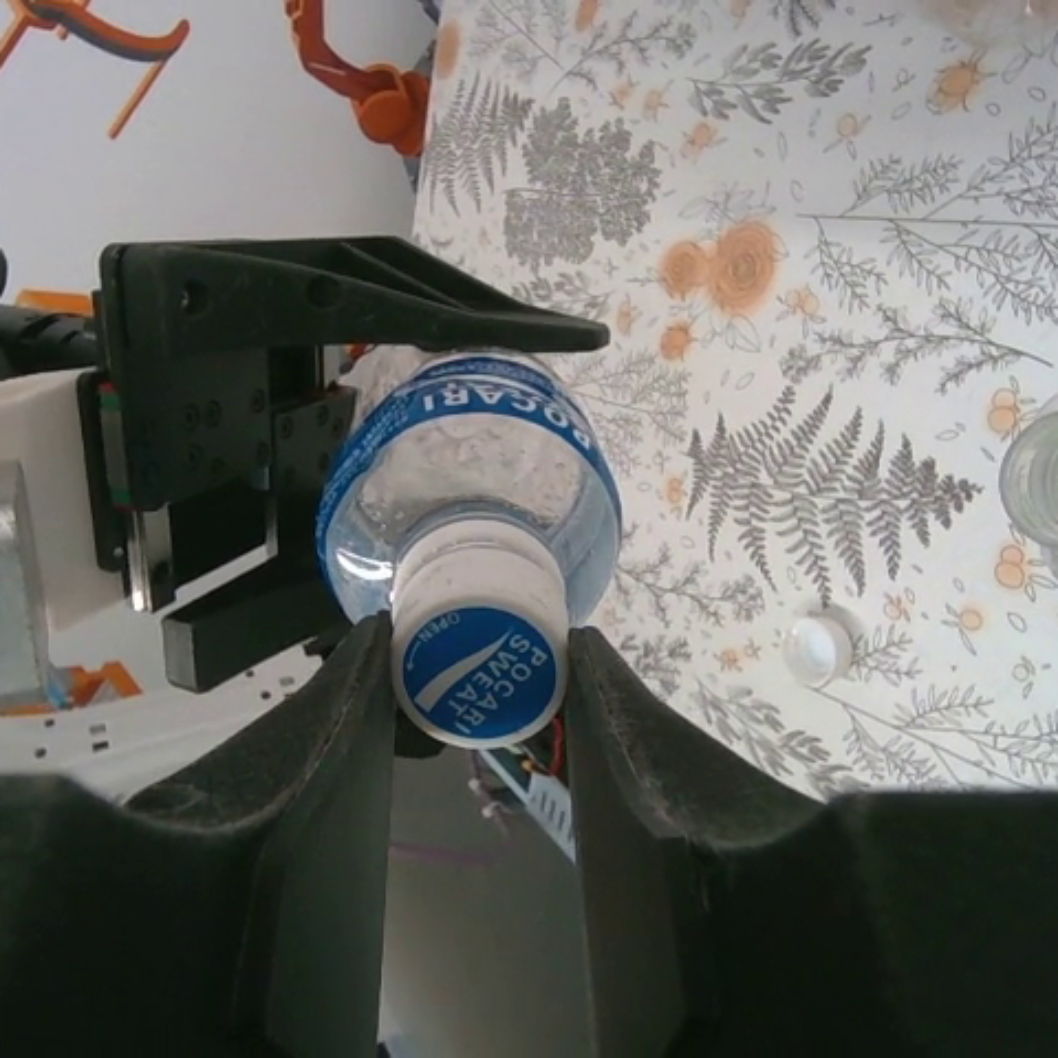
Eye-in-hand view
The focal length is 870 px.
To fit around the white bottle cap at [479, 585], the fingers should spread 1.0 inches.
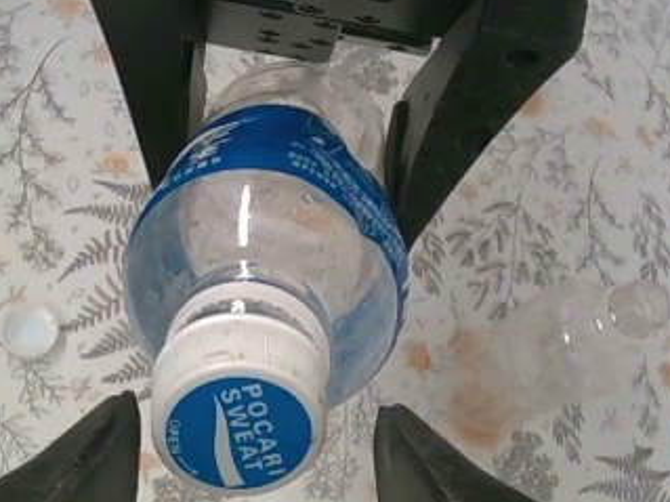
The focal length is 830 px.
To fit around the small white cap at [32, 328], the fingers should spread 1.2 inches.
